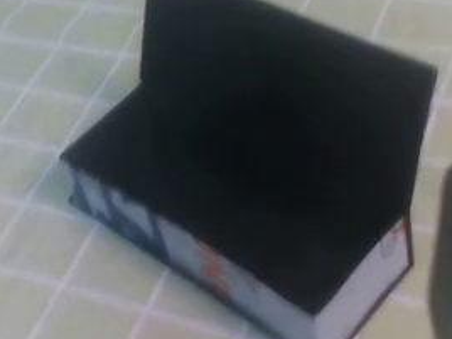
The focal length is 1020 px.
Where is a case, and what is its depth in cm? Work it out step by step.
Location: (267, 169)
Opposite edges: (122, 101), (410, 233)
Size in pixels = sqrt((410 - 122)**2 + (233 - 101)**2) = 317 px
True size ~ 16.5 cm
Distance = focal length * true size / size in pixels = 1020 * 16.5 / 317 = 53.1 cm
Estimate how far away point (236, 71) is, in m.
0.481
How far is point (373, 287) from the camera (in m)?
0.453
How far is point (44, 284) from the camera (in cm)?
51.2
